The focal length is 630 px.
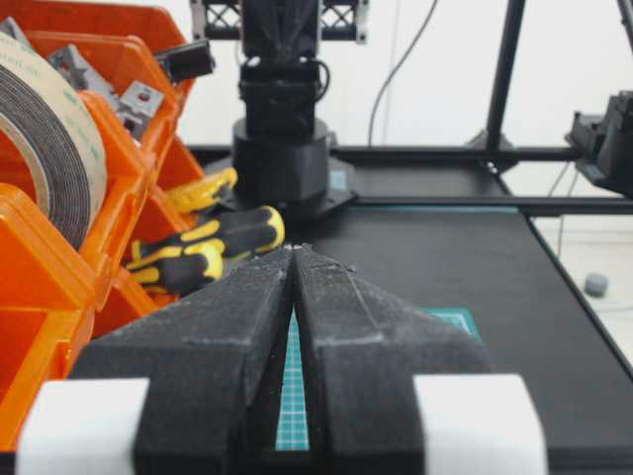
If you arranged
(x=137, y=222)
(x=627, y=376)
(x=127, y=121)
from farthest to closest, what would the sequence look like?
(x=137, y=222), (x=127, y=121), (x=627, y=376)

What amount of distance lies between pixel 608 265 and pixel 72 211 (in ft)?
6.92

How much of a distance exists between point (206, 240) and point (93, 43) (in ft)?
0.45

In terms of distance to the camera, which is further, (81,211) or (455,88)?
(455,88)

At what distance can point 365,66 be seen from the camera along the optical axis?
2.03 m

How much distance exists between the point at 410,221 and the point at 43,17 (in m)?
0.51

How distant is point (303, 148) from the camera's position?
2.532 ft

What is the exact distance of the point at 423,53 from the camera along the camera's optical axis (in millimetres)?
2008

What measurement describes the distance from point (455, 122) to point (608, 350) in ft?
6.91

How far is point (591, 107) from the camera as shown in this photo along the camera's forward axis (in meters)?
2.04

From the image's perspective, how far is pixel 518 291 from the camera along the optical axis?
0.12 meters

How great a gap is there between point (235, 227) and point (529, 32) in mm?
1803

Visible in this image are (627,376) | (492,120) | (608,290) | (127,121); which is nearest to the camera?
(627,376)

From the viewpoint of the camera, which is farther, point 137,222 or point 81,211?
point 137,222

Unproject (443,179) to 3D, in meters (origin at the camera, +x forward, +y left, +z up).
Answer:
(0.915, -0.202, 0.079)

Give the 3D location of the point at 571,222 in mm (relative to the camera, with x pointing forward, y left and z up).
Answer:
(2170, -922, 40)

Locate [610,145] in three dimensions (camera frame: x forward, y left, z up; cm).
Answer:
(85.7, -41.9, 12.0)

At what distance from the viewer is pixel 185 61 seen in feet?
1.38

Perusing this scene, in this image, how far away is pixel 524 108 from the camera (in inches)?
80.25

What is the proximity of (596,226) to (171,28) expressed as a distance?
81.00 inches

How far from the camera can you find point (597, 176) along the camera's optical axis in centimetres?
86.9

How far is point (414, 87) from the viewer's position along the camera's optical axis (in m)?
2.06

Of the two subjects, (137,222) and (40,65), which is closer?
(40,65)
